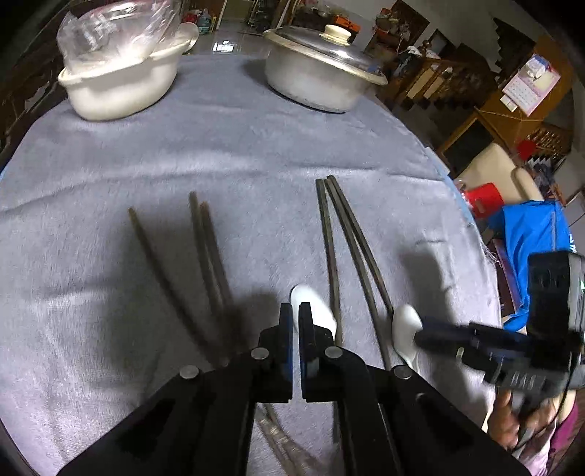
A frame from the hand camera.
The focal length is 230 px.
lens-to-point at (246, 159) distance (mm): 206
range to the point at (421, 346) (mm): 136
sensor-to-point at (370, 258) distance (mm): 205
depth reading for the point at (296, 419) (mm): 123
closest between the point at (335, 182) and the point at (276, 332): point at (276, 332)
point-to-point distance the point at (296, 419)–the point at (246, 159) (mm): 227
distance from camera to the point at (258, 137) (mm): 227
